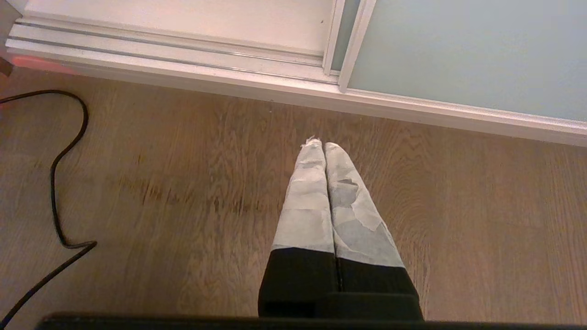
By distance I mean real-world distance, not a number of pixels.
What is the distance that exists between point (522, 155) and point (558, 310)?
1.141 ft

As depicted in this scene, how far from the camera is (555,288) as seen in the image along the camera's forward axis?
2.088ft

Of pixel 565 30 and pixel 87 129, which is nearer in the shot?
pixel 565 30

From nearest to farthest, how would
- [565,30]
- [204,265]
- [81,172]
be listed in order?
[565,30]
[204,265]
[81,172]

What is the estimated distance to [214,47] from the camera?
69.8 centimetres

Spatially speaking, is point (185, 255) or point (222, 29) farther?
point (222, 29)

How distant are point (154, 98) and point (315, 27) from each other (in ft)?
1.420

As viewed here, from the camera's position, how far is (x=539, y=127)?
67.9 centimetres

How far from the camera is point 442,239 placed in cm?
65.7

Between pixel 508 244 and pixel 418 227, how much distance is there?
8.15 inches

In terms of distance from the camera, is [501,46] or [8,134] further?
[8,134]

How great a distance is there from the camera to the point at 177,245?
638 millimetres

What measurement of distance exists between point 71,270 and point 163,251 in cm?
19.2

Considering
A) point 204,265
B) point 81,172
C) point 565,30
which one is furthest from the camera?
point 81,172

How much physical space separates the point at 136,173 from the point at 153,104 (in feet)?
0.588

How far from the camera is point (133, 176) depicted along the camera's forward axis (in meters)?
0.678

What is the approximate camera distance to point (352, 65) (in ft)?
1.896

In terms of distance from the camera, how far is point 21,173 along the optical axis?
0.671 meters

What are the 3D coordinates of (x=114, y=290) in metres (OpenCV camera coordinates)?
(-0.377, 0.259, 0.610)

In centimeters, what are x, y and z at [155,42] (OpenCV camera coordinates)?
(-33.4, -29.5, 70.0)

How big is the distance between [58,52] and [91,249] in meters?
0.466

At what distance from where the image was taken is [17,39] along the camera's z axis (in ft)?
2.281

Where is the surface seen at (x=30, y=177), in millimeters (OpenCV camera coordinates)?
(-606, 25, 669)
